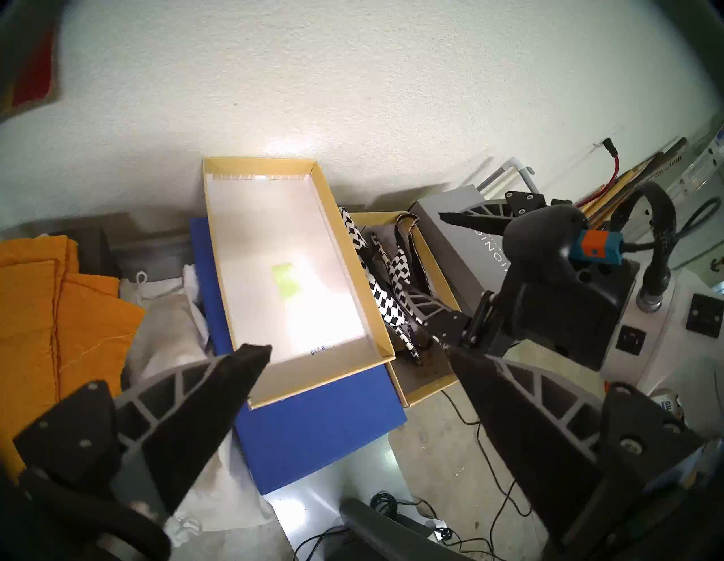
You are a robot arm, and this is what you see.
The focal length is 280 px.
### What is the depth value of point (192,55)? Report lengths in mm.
191 mm

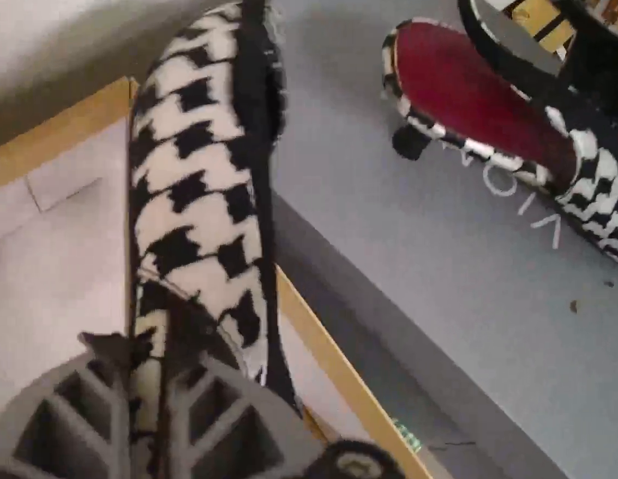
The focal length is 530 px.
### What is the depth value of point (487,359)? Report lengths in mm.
239 mm

